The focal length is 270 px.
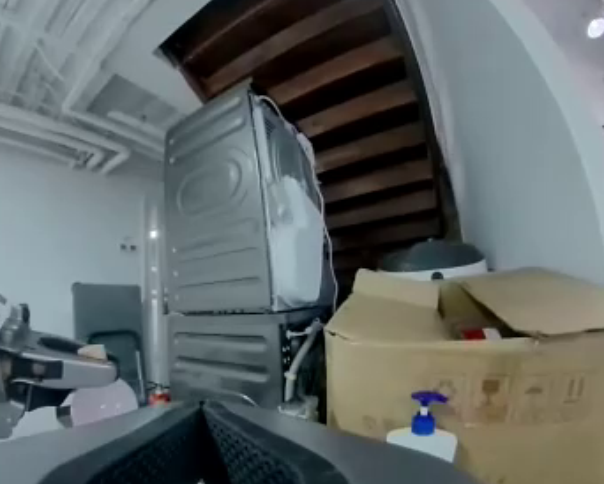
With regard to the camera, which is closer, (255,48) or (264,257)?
(264,257)

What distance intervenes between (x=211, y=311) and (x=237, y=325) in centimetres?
12.4

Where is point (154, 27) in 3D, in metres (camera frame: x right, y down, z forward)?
(-0.676, -1.171, 1.066)

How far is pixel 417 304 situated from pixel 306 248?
38.4 cm

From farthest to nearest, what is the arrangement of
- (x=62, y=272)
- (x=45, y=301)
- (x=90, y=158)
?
(x=90, y=158)
(x=62, y=272)
(x=45, y=301)

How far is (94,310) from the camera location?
154.9 centimetres

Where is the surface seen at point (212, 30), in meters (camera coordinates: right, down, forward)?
(-0.422, -1.234, 1.280)

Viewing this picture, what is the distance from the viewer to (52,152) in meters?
1.444

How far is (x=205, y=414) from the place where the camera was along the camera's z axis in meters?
0.086

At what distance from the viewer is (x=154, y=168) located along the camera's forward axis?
2.380 meters

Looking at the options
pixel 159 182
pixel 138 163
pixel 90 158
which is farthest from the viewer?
pixel 159 182

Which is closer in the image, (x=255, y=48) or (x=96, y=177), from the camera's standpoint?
(x=255, y=48)

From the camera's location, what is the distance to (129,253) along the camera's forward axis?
80.54 inches

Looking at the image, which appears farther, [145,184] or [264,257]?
[145,184]

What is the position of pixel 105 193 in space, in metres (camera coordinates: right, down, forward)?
(-1.703, -0.480, 1.920)

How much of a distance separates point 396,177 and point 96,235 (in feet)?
7.827

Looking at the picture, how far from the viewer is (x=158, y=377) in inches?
77.42

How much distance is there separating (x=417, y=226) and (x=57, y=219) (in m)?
2.857

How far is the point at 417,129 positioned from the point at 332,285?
4.109ft

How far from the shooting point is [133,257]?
2077mm

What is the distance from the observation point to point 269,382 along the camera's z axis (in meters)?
0.714

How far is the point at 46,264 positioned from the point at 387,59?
2.613 metres

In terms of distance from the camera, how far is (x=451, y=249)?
1.172 metres
